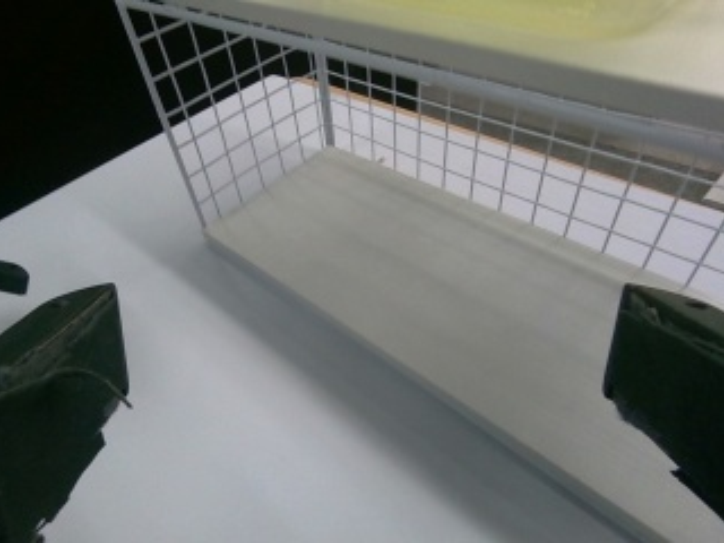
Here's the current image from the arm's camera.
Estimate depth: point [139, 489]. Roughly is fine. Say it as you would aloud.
Twenty-six centimetres

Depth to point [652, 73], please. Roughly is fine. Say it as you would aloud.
Thirteen centimetres

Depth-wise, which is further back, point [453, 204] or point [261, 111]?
Point [261, 111]

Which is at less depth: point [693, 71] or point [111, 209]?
Point [693, 71]

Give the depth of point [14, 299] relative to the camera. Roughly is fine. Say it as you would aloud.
Thirty-seven centimetres

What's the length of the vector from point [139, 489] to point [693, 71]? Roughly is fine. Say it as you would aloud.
Thirty centimetres

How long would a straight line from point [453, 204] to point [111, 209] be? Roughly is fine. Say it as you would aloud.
Thirty-one centimetres

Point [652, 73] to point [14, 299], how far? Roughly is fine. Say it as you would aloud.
Forty-four centimetres

